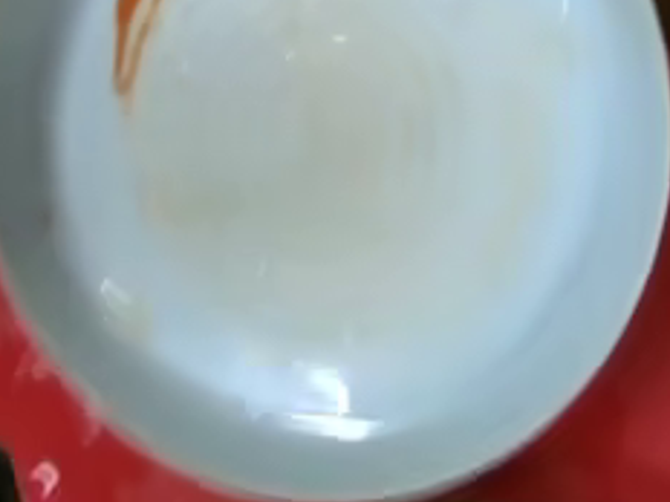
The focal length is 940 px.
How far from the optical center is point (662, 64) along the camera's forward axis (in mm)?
187

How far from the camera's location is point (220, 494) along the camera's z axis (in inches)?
10.74

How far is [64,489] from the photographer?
29.0cm

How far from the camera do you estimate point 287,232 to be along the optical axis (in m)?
0.254

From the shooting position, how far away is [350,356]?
0.821 ft

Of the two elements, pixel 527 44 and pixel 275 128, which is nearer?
pixel 527 44

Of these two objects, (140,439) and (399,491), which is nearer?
(399,491)

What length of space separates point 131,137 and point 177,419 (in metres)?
0.077

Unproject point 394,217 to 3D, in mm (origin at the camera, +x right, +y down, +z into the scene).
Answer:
(16, -9, 241)

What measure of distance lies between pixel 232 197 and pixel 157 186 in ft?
0.073

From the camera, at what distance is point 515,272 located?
0.225m

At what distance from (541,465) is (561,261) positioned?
5.8 centimetres

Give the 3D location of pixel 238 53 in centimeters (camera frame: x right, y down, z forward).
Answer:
(-2.5, -5.3, 25.0)

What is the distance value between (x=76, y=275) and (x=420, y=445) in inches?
4.26

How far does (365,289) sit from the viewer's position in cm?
24.7

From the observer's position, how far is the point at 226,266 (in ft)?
0.856

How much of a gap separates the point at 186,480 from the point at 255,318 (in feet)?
0.171

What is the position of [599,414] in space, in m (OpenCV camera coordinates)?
(0.067, 0.041, 0.233)

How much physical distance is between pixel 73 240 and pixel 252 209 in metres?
0.054

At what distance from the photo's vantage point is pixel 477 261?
232mm
